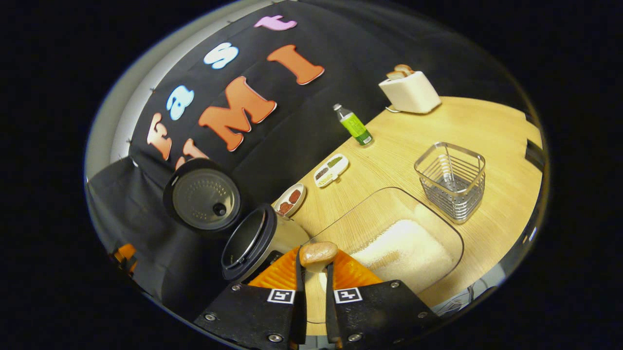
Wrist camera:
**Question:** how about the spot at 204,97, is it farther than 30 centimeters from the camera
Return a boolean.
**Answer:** true

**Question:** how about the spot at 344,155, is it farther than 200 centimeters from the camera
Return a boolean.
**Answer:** false

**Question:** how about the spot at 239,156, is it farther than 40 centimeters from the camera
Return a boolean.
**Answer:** true

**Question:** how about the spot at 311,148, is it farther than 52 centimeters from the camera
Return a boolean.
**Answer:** true

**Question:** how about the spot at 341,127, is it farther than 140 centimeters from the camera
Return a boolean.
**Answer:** false

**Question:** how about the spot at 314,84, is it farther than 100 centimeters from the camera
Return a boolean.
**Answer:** false

